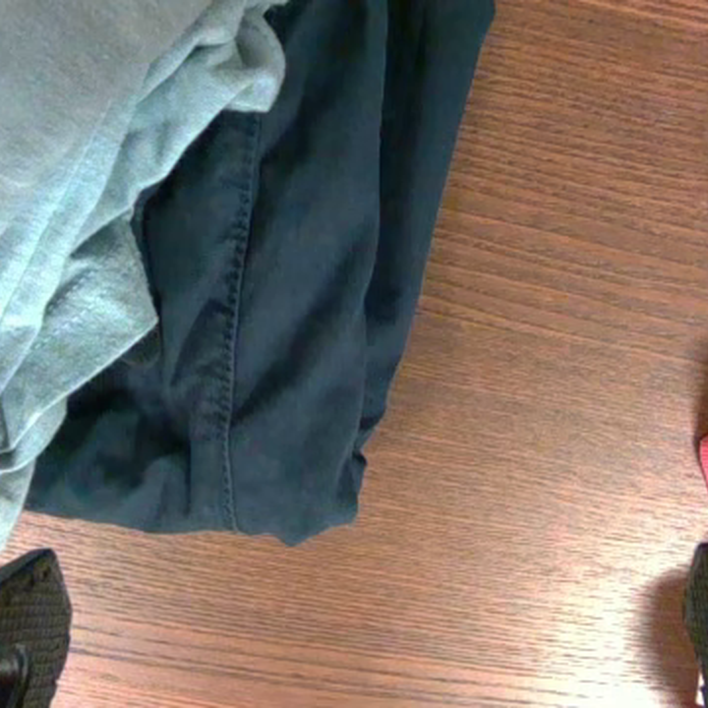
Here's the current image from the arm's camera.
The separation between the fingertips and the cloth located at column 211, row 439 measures 10.1 cm.
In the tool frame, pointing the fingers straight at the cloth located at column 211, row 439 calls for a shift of 4.8 cm left and 3.0 cm down.
